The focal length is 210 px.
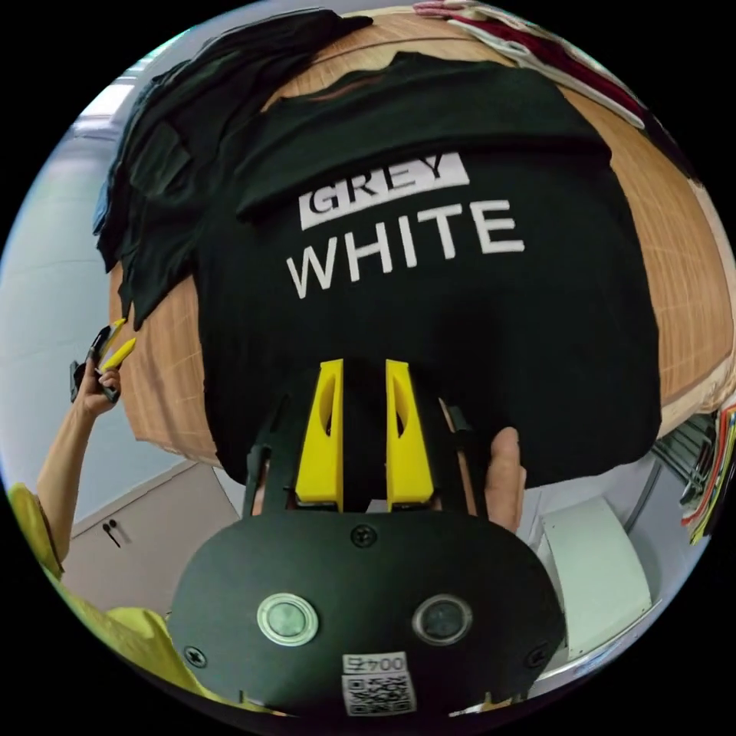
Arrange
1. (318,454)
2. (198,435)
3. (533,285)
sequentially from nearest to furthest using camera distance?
(318,454)
(533,285)
(198,435)

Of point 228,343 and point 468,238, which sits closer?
point 468,238

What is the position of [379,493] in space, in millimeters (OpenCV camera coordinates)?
(11, 119, 191)

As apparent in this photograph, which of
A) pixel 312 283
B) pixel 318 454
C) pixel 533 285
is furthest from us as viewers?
pixel 312 283

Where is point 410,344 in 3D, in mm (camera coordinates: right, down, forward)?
(30, -20, 151)

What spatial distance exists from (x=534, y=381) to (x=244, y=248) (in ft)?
0.952

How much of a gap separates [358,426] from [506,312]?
0.146m

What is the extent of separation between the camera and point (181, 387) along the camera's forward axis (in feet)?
0.904

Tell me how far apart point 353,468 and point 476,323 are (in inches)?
6.45

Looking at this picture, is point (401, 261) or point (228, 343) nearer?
point (401, 261)

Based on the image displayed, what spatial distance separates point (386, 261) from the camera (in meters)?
0.144

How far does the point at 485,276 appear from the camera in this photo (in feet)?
0.409

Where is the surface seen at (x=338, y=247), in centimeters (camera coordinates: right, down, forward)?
(-2.4, -10.0, 15.3)

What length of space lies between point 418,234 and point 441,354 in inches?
3.53

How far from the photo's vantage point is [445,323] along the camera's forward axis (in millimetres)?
141

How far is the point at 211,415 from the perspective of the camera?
231 mm

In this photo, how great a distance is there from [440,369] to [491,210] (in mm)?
126

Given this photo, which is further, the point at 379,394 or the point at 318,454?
the point at 379,394

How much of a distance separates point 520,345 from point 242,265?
26.2 centimetres

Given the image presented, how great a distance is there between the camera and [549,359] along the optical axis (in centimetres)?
12.0

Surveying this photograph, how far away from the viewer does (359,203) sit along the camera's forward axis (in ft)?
0.462

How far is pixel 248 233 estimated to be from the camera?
0.176m

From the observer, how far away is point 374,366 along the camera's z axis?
0.163 m
